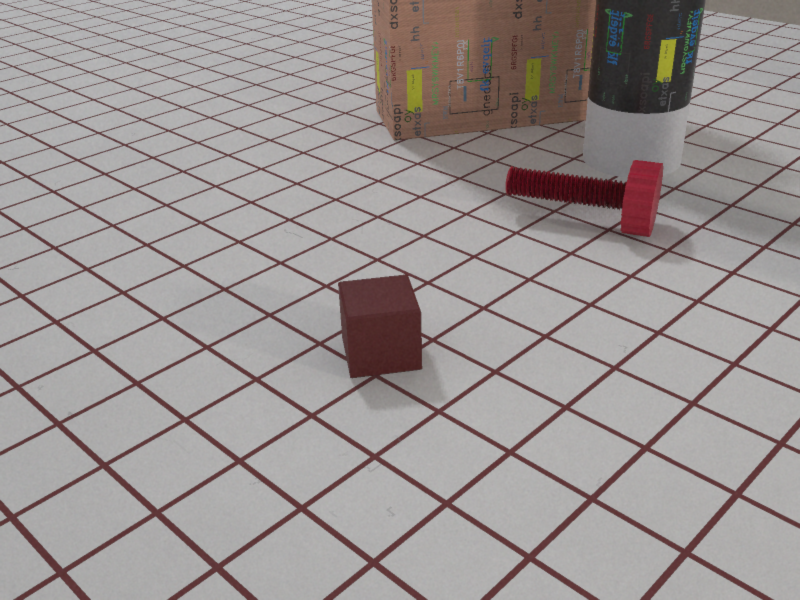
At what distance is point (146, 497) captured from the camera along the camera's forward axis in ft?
0.989

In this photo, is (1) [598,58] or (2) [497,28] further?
(2) [497,28]

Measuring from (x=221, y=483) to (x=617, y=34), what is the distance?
1.092 feet

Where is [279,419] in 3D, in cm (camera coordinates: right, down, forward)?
(-4.7, 4.6, 33.6)

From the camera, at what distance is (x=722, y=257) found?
0.434 m

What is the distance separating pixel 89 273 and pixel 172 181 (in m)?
0.114

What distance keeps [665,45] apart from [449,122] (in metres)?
0.156

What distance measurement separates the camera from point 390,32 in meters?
0.544

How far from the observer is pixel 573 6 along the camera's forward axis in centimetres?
56.0

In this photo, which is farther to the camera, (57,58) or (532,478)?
(57,58)

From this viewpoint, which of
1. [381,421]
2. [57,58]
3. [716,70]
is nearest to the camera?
[381,421]

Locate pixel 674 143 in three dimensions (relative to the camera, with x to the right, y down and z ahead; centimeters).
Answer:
(16.3, -9.3, 51.4)

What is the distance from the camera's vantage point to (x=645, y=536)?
0.919 ft

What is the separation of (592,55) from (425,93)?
0.113 m

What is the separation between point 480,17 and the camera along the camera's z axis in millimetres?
551

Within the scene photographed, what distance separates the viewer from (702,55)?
729 mm

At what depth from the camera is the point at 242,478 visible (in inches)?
12.14
